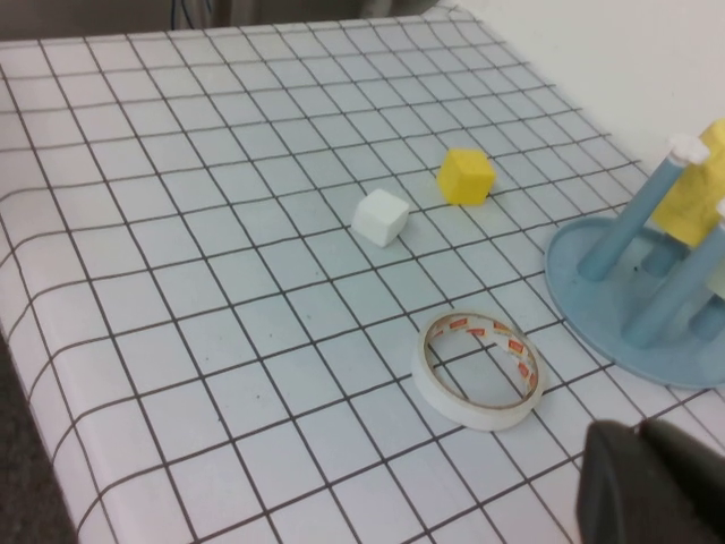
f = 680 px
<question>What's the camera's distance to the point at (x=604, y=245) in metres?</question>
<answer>0.536 m</answer>
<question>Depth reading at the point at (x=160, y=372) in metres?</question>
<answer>0.416 m</answer>
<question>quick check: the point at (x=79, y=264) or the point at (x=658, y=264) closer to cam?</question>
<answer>The point at (x=79, y=264)</answer>
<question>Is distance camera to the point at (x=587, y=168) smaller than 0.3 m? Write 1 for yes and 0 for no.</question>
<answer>0</answer>
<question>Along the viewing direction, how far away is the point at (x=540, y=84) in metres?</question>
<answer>0.784 m</answer>
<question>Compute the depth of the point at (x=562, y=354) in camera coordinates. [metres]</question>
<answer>0.506 m</answer>
